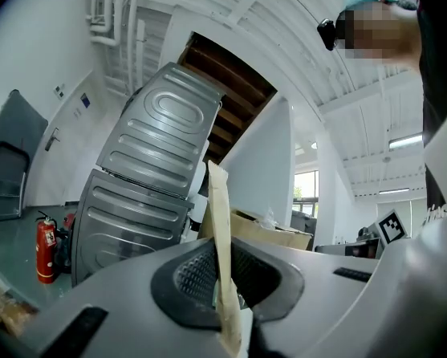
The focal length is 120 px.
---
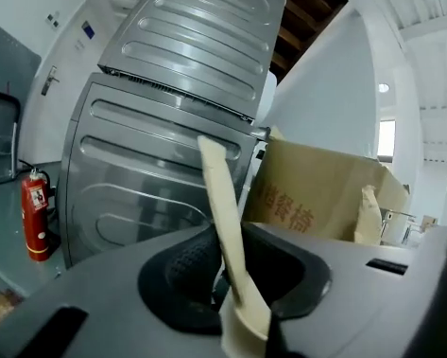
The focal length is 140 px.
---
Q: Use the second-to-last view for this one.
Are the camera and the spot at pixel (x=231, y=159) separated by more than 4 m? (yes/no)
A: no
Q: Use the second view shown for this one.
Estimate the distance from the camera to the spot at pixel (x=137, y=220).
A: 0.35 m
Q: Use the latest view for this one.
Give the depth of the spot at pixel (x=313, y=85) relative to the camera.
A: 1.09 m
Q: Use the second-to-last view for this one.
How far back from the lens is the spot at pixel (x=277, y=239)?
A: 0.50 m
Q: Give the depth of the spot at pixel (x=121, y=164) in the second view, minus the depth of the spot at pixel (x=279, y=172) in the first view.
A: -0.85 m
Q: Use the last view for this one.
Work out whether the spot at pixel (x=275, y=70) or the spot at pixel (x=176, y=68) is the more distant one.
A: the spot at pixel (x=275, y=70)
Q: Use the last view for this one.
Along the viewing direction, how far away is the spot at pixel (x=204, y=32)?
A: 0.27 m
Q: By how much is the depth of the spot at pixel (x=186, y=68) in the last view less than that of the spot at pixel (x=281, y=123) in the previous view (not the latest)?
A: 1.06 m
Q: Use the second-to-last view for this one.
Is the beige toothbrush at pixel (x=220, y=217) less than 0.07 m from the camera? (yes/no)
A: no
